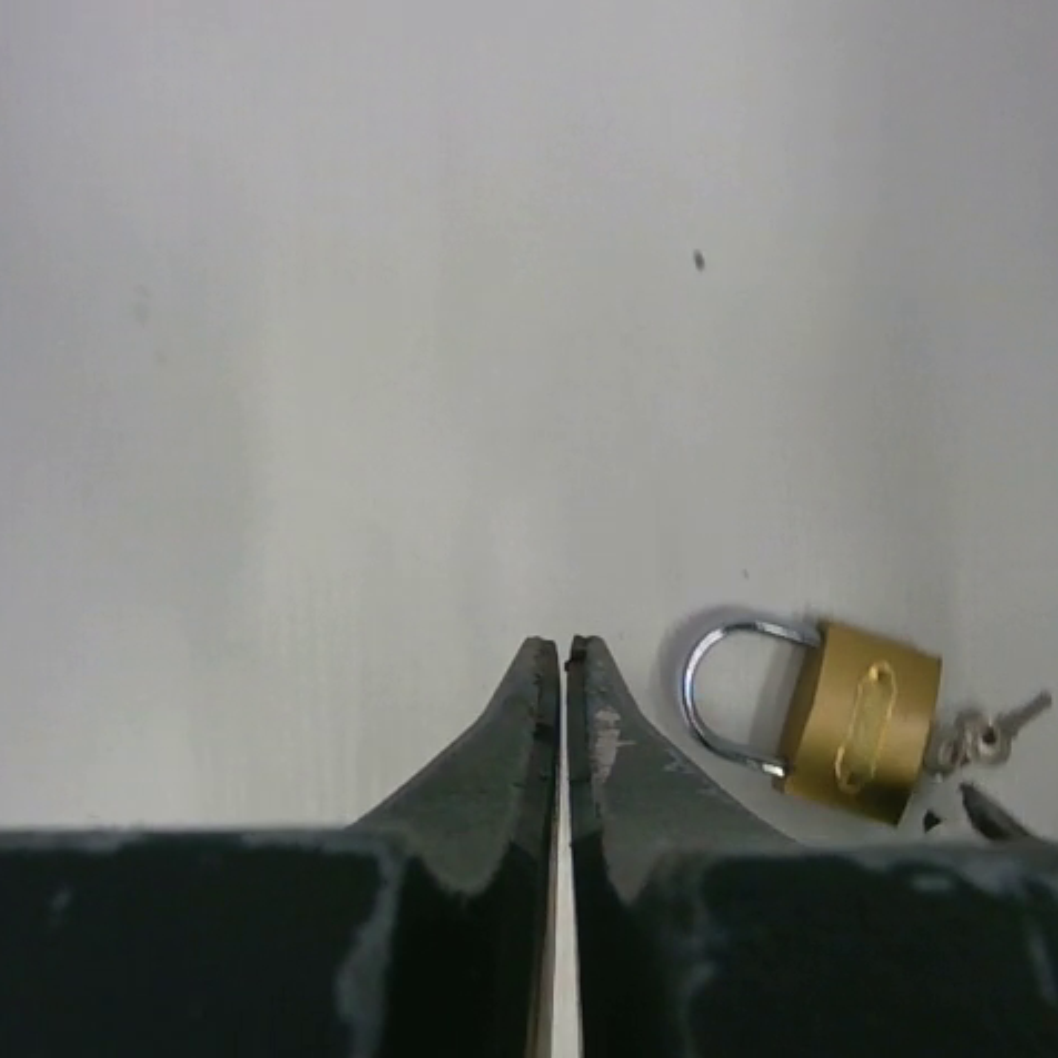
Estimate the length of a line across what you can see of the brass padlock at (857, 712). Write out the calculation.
True size ~ 6.5 cm
Endpoints: (830, 805), (880, 637)
Size in pixels = sqrt((880 - 830)**2 + (805 - 637)**2) = 175 px
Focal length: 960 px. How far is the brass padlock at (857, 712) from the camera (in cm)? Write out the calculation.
Distance from the camera = focal length * true size / size in pixels = 960 * 6.5 / 175 = 35.7 cm
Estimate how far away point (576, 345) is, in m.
0.354
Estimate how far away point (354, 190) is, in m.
0.338
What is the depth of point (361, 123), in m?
0.340
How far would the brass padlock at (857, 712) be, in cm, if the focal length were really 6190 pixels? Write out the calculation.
Distance from the camera = focal length * true size / size in pixels = 6190 * 6.5 / 175 = 229.9 cm
